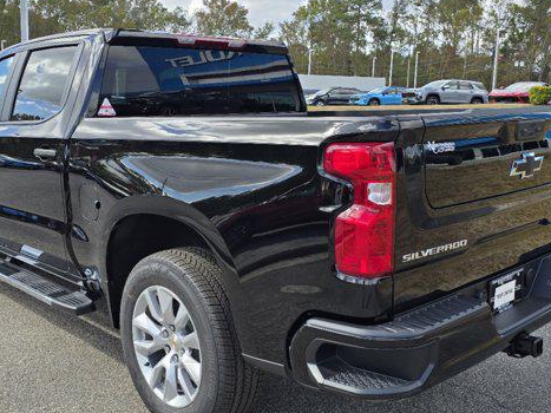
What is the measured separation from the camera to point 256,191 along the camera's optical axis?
2399 mm

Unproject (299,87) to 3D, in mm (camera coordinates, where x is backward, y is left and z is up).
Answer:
(-4515, -173, 874)

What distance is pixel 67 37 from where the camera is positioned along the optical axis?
12.0 feet

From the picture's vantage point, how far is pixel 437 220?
7.69 ft

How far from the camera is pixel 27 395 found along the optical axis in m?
3.18

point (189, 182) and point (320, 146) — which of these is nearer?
point (320, 146)

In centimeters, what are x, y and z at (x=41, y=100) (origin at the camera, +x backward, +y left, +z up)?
(-373, 145, 66)

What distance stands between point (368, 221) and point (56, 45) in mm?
2535

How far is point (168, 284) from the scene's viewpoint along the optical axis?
2.74 m

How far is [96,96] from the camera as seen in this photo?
11.0 ft

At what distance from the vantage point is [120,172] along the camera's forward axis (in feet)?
9.77

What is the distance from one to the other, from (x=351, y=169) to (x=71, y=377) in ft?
7.15

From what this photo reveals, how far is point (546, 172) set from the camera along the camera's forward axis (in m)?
2.92

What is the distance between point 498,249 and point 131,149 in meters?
1.74

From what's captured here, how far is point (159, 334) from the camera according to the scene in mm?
2869

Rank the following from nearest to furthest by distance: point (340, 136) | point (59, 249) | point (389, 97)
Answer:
point (340, 136) < point (59, 249) < point (389, 97)

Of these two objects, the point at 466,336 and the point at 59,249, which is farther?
the point at 59,249

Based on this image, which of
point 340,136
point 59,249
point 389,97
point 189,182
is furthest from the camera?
point 389,97

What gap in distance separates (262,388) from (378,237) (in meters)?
1.01

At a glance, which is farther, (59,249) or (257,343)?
(59,249)

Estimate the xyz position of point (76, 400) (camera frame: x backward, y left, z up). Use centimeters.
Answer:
(-315, 103, -101)

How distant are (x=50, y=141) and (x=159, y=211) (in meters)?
1.09

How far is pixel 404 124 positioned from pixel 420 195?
0.27 metres
